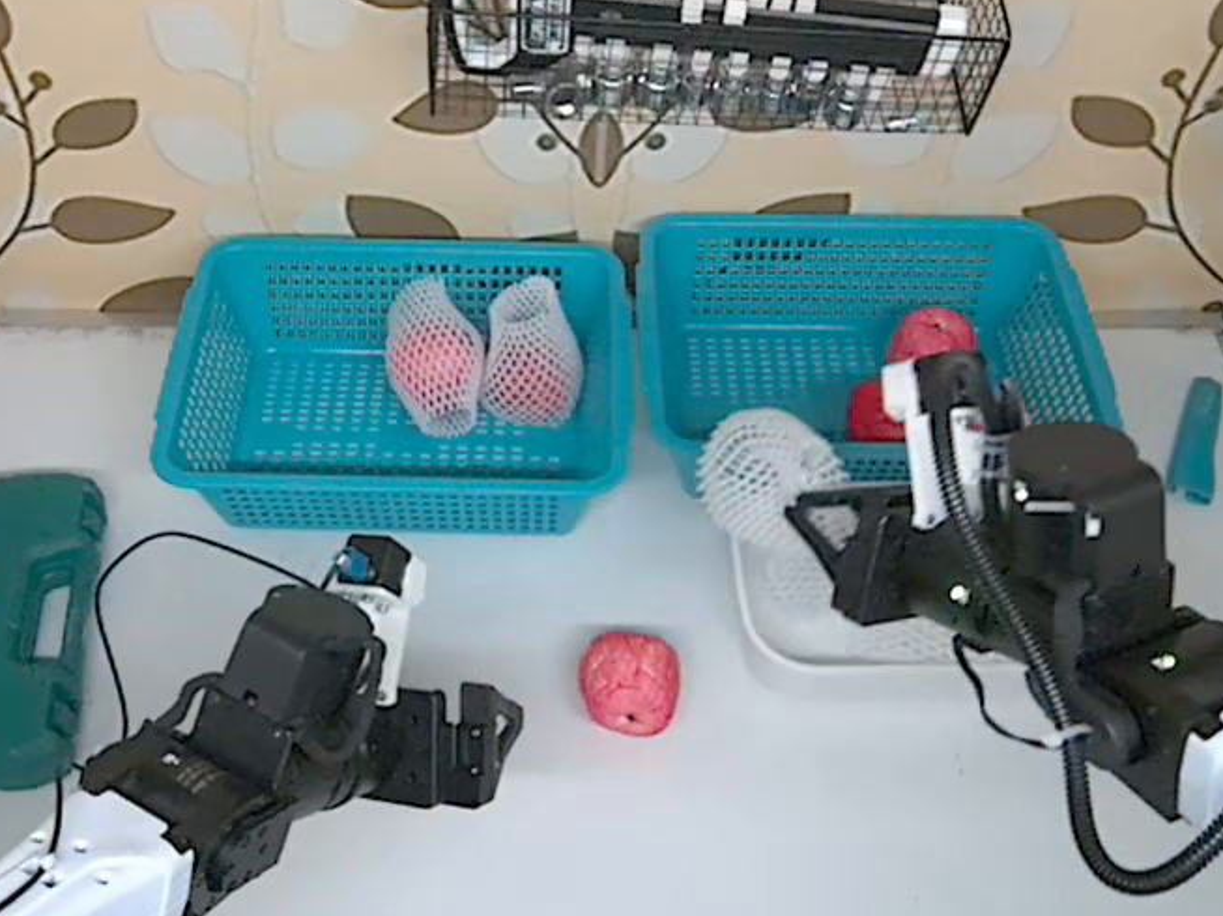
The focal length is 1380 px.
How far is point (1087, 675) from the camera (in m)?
0.611
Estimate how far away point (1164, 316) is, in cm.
125.8
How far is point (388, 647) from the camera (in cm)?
76.1
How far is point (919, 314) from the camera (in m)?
1.134
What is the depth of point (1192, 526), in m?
1.090
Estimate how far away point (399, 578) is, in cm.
77.6
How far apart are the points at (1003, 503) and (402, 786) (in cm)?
35.1
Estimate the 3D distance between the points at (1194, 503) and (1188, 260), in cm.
25.1
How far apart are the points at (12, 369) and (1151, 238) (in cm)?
100.8
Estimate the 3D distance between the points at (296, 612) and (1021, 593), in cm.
35.1
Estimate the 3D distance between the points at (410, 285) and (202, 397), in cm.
19.8
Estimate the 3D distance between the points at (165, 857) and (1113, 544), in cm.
43.1
